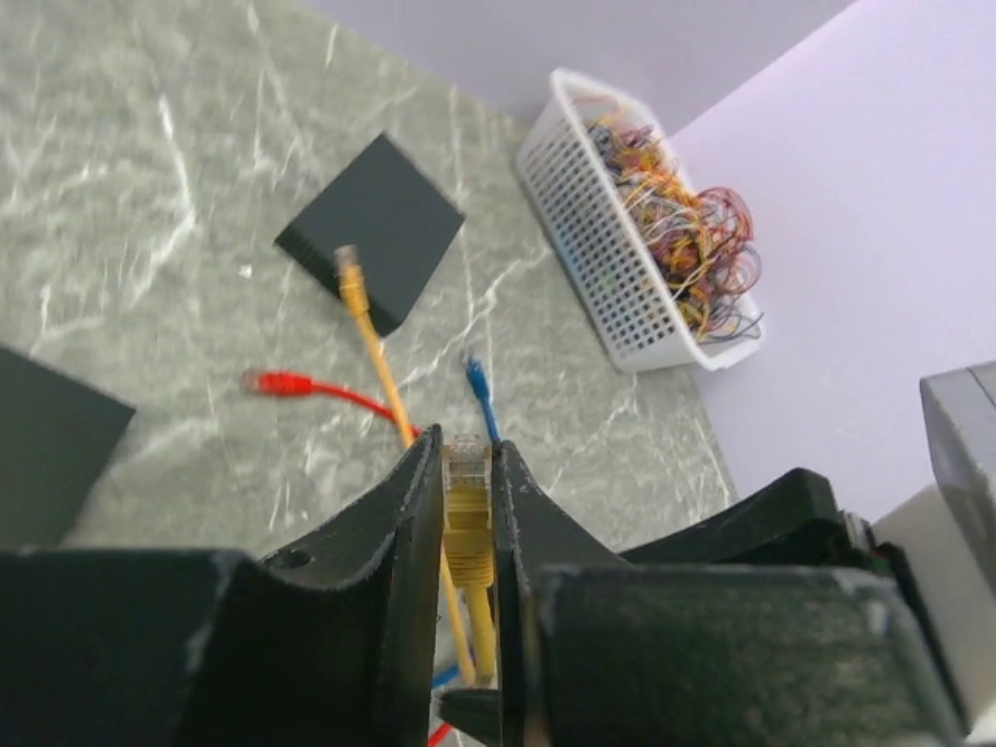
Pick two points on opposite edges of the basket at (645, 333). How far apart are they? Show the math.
True span ≈ 31.8 cm
Edges: (551, 76), (697, 364)
Apparent span = sqrt((697 - 551)^2 + (364 - 76)^2) = 323 px
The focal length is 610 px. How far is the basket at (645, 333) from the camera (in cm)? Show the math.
Distance from the camera = focal length * true span / apparent span = 610 * 31.8 / 323 = 60.1 cm
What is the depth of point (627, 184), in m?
0.62
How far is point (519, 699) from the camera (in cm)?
6.2
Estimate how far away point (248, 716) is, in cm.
4.0
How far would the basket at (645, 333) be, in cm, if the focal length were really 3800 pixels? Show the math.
Distance from the camera = focal length * true span / apparent span = 3800 * 31.8 / 323 = 374.1 cm
